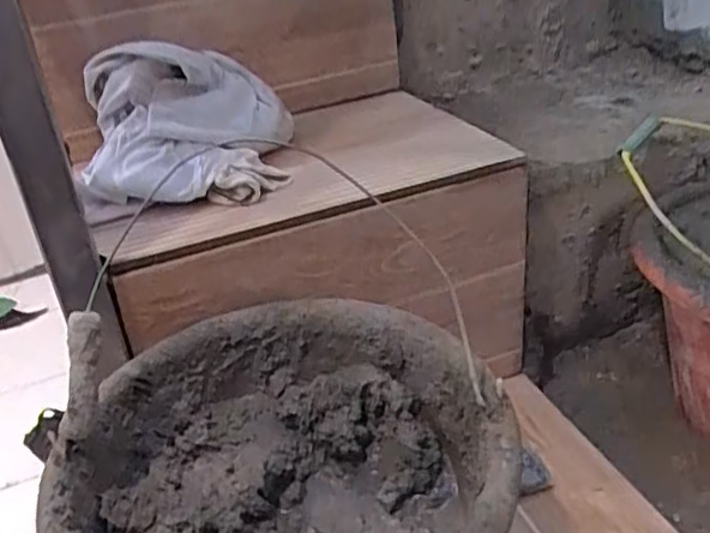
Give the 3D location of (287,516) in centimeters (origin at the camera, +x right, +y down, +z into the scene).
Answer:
(-4.6, 16.8, 48.1)

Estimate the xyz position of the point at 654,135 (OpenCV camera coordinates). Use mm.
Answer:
(295, -129, 704)

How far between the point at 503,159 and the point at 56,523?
445 millimetres

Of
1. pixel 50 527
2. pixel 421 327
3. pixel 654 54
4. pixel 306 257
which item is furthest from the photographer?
pixel 654 54

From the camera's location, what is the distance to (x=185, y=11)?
68.4 cm

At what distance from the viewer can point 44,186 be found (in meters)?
0.463

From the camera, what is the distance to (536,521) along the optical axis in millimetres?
581

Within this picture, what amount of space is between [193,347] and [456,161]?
29.2 centimetres

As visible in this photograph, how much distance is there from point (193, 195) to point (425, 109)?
29.9 cm

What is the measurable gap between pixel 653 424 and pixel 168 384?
0.475 metres

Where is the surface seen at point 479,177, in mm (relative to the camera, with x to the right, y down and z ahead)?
(106, -77, 612)

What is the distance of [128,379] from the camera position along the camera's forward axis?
1.626ft

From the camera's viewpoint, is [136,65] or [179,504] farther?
[136,65]

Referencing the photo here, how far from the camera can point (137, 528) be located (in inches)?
16.94

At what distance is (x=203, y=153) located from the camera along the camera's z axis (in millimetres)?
603

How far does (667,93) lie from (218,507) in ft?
2.311

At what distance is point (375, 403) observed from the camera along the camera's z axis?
1.711 ft

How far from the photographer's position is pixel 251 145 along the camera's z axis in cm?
62.2

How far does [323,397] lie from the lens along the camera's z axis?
53.2 centimetres

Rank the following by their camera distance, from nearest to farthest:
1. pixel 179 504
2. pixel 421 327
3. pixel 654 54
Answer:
pixel 179 504
pixel 421 327
pixel 654 54

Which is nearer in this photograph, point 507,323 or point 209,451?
point 209,451

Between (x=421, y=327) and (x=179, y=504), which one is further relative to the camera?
(x=421, y=327)

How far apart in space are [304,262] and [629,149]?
13.21 inches
